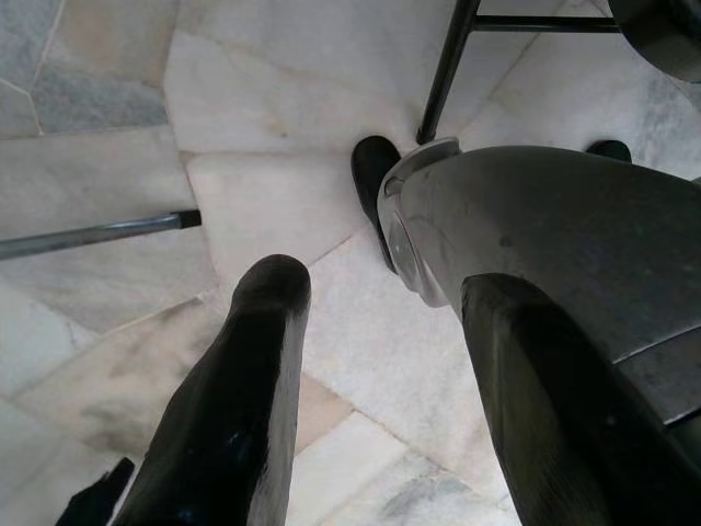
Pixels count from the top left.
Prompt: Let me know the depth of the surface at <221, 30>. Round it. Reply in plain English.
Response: The z-distance from the camera to the surface at <221, 30> is 22 inches.

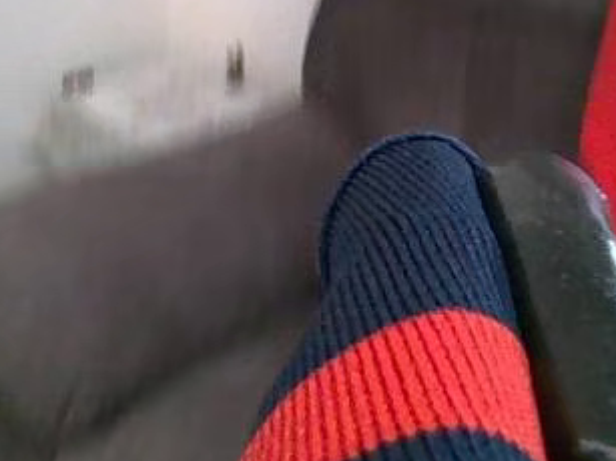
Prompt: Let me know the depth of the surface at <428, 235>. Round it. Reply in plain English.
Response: The z-distance from the camera to the surface at <428, 235> is 3 inches.

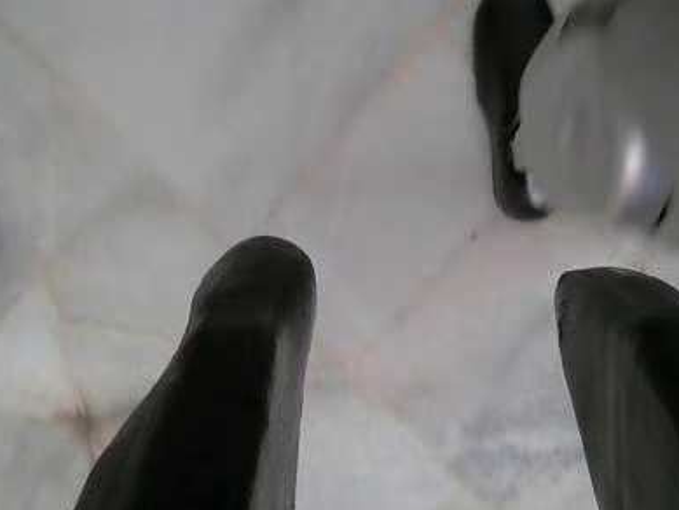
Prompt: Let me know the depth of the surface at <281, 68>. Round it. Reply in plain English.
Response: The z-distance from the camera to the surface at <281, 68> is 23 inches.

